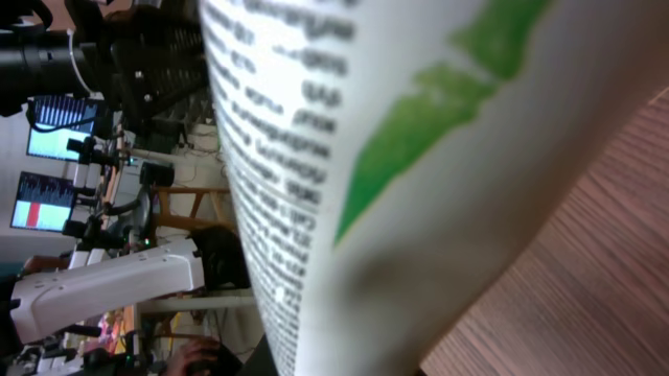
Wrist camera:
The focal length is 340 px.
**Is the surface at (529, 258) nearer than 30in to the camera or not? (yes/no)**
yes

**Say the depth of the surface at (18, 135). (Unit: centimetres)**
243.6

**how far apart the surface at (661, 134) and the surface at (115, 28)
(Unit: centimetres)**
45.9

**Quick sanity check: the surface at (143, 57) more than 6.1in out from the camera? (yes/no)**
yes

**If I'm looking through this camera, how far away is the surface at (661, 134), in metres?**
0.256

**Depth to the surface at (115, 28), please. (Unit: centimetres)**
30.2

